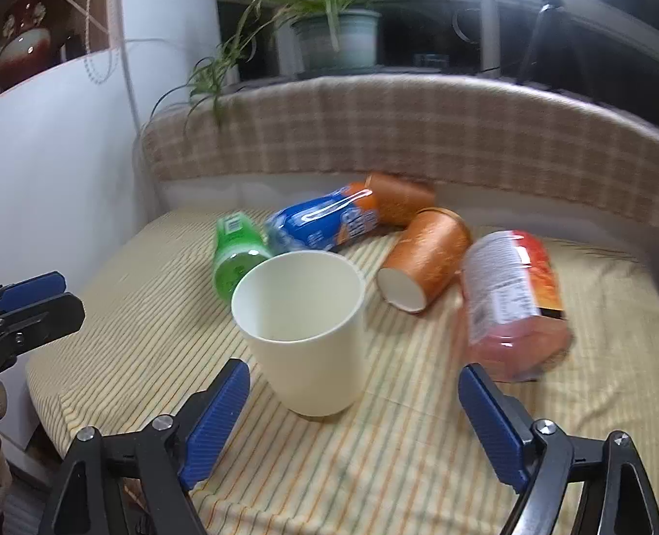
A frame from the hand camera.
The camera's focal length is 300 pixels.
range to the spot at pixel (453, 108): 11.4in.
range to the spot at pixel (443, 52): 31.9in.
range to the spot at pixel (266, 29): 33.1in.
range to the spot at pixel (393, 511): 5.2in.
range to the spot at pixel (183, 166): 19.5in.
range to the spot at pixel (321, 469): 6.4in.
